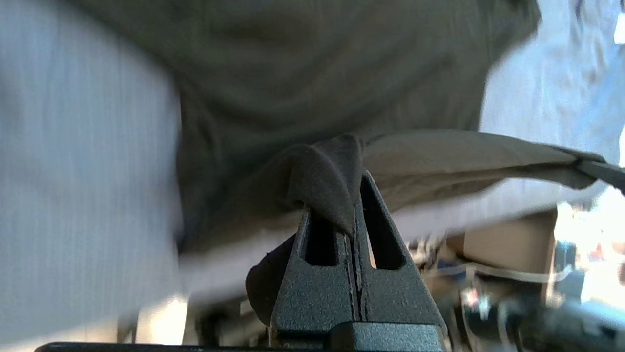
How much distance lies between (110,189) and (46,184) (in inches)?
1.39

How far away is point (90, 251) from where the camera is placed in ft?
0.747

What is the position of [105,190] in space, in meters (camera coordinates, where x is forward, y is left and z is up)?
(0.223, 0.145, -0.007)

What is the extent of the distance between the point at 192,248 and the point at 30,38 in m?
0.179

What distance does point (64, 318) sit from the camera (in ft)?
0.761

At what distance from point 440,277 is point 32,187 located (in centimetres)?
158.1

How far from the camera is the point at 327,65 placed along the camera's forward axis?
1.015 ft

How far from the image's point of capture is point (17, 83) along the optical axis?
0.613 ft

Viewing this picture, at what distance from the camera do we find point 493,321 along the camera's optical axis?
1.845 ft

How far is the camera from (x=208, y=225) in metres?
0.272

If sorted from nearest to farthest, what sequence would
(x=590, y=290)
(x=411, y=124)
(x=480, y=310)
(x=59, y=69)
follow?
1. (x=59, y=69)
2. (x=411, y=124)
3. (x=480, y=310)
4. (x=590, y=290)

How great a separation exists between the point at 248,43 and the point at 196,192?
0.425 ft

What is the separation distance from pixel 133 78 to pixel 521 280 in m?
1.486

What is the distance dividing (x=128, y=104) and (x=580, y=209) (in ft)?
4.751

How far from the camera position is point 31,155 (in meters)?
0.195

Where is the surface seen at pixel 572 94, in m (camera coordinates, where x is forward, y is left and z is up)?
(0.760, -0.632, 0.206)

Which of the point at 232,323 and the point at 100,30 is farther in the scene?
the point at 232,323

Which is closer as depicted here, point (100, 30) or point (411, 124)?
point (100, 30)

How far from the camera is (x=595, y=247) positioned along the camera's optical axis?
1.160m

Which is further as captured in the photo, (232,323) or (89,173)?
(232,323)

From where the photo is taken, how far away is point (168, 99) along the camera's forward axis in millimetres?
241

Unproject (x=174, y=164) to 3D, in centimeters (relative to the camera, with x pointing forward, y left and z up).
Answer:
(25.1, 10.8, 1.3)

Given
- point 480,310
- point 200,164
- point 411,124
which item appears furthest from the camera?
point 480,310
